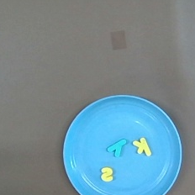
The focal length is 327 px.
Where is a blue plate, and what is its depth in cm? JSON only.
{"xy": [159, 176], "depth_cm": 56.1}
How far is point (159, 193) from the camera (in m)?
0.554
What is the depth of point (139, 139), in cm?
55.6
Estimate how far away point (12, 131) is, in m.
0.566
